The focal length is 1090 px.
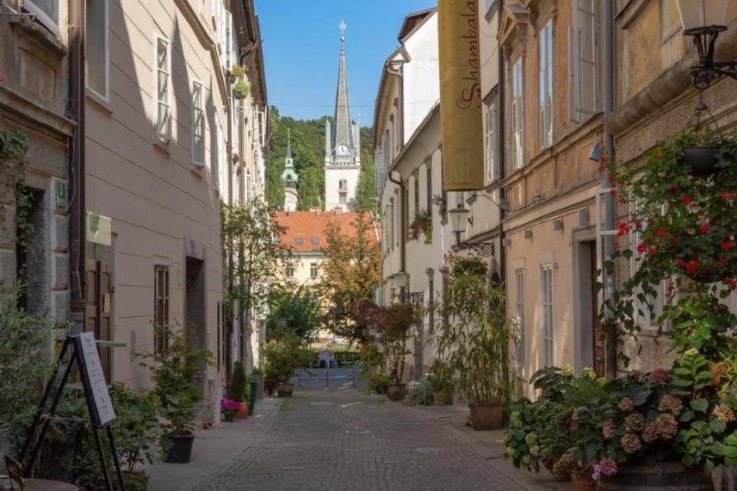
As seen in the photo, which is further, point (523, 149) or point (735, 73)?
point (523, 149)

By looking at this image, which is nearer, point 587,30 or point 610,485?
point 610,485

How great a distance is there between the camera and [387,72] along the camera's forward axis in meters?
32.8

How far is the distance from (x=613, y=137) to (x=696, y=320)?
4613mm

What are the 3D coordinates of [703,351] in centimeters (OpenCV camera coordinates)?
(206, 65, 670)

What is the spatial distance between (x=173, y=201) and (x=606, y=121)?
623cm

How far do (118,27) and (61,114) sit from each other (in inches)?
97.5

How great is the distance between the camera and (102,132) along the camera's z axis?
1045cm

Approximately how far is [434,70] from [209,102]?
46.5ft

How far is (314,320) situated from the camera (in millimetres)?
48439

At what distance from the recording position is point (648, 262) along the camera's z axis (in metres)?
6.88

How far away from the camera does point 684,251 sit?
6588mm

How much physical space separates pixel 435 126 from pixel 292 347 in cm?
980

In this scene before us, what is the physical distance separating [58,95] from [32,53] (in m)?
0.72

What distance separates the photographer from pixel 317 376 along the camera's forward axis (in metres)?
51.3

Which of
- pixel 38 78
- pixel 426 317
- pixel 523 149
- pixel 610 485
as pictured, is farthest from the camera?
pixel 426 317

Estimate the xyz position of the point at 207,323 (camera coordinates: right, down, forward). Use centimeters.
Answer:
(-266, 129, 1792)

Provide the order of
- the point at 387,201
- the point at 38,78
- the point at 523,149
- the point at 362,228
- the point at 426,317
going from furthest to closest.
the point at 362,228
the point at 387,201
the point at 426,317
the point at 523,149
the point at 38,78

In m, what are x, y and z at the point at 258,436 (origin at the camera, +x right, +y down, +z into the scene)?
(-1.67, 2.90, 16.51)

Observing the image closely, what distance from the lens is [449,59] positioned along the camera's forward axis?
17067mm

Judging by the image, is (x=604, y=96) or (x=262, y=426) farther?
(x=262, y=426)

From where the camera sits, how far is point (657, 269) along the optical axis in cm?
683

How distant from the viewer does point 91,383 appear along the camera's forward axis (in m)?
6.84
